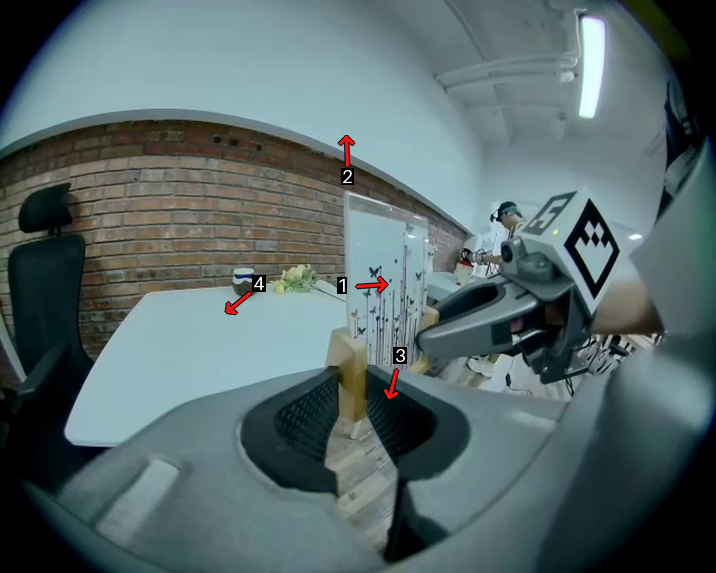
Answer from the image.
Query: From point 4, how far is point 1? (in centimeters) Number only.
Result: 51.8
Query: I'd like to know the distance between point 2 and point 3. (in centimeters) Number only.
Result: 102.6
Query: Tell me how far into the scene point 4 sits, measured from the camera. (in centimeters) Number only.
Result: 43.5
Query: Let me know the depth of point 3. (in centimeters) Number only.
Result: 8.3
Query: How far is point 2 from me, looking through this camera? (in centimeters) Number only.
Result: 70.0
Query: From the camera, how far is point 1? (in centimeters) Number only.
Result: 12.4
